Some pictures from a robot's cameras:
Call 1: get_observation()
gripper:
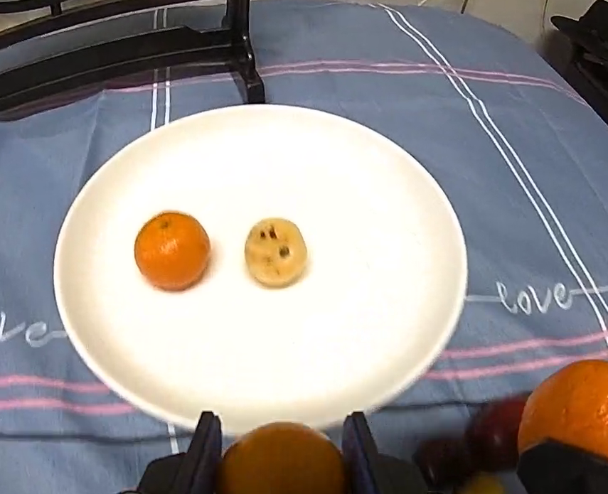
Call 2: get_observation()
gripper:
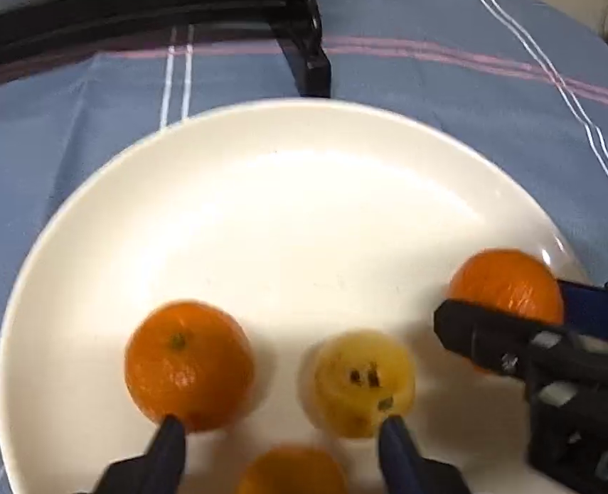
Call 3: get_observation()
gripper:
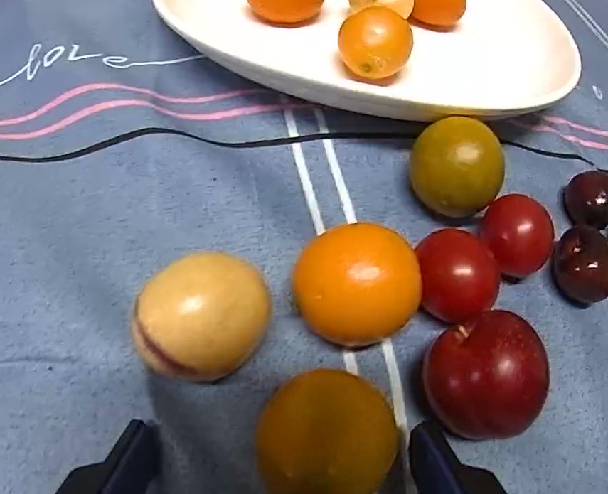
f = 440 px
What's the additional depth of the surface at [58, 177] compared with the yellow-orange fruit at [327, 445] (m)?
0.068 metres
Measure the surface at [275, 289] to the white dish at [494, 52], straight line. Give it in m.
0.210 metres
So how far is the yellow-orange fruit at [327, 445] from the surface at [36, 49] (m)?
0.261 metres
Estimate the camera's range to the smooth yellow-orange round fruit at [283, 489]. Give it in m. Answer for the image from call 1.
0.088 metres
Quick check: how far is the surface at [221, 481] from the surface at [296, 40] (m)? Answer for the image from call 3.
0.211 metres
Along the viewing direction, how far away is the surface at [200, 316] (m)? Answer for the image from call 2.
0.136 metres
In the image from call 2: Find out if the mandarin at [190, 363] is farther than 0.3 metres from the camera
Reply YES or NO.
NO
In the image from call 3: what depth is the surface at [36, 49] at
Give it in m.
0.207 metres
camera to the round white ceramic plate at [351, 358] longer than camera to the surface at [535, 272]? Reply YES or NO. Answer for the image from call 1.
NO
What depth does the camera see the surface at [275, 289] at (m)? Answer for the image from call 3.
0.146 metres
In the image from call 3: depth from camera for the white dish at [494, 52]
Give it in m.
0.236 metres
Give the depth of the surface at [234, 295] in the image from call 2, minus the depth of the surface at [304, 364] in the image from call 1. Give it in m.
-0.054 metres
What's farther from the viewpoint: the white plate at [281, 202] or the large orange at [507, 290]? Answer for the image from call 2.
the white plate
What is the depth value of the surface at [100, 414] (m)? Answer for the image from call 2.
0.143 metres
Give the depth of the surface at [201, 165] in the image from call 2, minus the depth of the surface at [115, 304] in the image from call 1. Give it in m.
-0.042 metres
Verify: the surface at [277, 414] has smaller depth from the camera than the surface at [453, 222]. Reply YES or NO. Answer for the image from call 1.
YES
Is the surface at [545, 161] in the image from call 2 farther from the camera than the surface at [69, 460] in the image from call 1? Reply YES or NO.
YES
